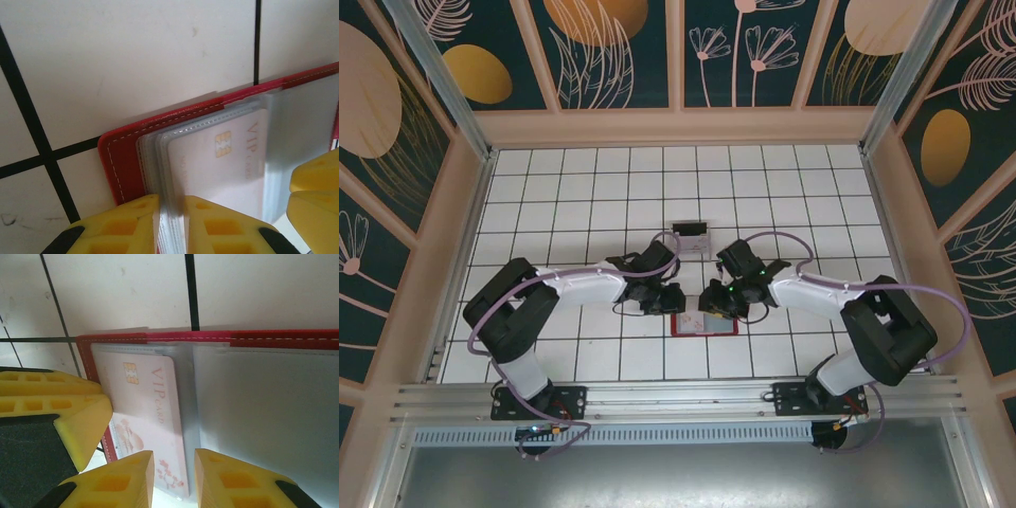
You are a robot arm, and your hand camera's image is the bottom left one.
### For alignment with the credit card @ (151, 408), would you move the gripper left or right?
Left.

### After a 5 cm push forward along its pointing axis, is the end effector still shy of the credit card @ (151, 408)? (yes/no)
No.

